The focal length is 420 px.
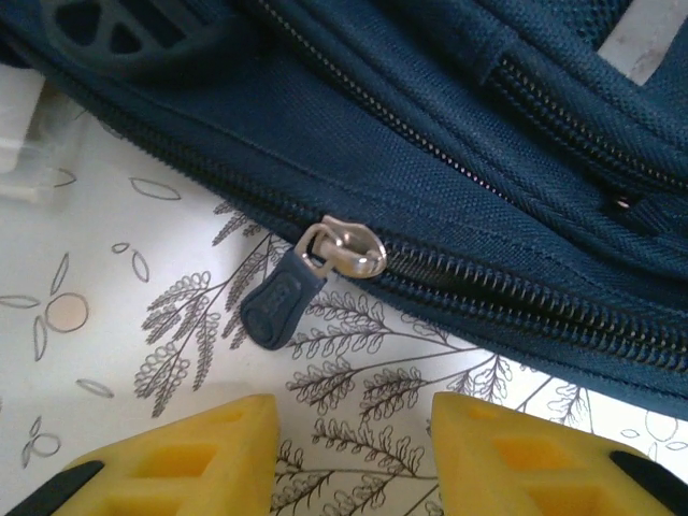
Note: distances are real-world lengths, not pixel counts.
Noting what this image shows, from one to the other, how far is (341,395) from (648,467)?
60 mm

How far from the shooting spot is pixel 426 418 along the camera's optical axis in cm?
10.0

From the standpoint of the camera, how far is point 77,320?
0.096 metres

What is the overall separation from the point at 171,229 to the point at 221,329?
0.091ft

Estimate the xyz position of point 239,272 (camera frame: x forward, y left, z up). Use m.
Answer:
(0.102, 0.026, -0.003)

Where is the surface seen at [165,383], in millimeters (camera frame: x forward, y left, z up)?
(95, 42, -28)

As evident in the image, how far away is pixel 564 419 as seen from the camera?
104 millimetres

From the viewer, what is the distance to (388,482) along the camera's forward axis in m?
0.096

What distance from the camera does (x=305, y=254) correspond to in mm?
80

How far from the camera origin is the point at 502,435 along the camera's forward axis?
70 millimetres

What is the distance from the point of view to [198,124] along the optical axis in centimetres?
8.5

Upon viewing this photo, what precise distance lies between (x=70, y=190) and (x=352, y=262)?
75 mm

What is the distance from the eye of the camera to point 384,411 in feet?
0.326

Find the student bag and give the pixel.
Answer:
(516, 161)

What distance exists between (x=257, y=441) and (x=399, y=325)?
0.144 ft
